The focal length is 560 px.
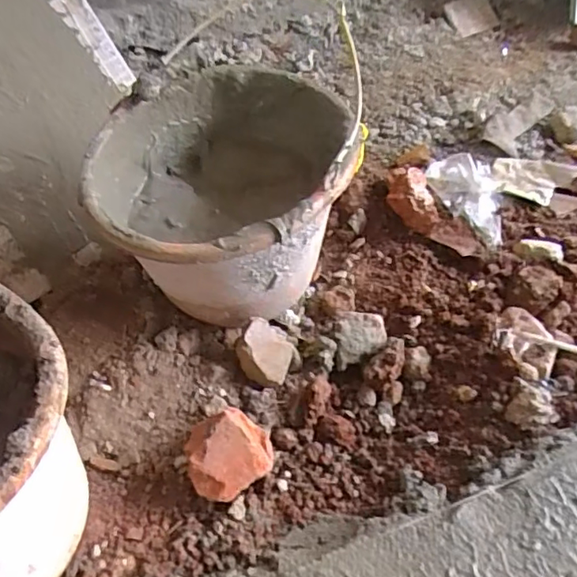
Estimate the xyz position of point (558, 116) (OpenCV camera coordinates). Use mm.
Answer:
(419, -267, 864)

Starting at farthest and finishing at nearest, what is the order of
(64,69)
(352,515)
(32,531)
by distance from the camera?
(64,69) > (352,515) > (32,531)

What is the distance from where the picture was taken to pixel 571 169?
796 millimetres

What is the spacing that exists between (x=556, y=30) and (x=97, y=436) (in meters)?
1.071

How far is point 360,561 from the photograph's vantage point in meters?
0.439

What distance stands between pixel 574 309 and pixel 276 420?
359 millimetres

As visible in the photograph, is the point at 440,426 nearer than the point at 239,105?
Yes

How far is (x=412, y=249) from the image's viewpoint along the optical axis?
0.715m

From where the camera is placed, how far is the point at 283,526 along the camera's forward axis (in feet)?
1.665

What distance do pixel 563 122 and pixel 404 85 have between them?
0.269m

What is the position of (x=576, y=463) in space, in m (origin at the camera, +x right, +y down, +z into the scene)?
(0.244, 0.148, 0.472)

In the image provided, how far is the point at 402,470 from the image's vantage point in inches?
20.95

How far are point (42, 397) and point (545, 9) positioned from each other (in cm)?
115.9

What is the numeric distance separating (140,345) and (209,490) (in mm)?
190

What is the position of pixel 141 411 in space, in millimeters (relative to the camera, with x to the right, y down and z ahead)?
(-154, 129, 585)

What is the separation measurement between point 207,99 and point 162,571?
1.635 ft

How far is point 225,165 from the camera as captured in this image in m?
0.686

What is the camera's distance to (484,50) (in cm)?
105.5

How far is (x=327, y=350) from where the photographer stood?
60.9 centimetres

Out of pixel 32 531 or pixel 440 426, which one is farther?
pixel 440 426

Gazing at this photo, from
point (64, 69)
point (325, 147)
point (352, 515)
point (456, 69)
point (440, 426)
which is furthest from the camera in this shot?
point (456, 69)

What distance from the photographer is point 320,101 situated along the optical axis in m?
0.613
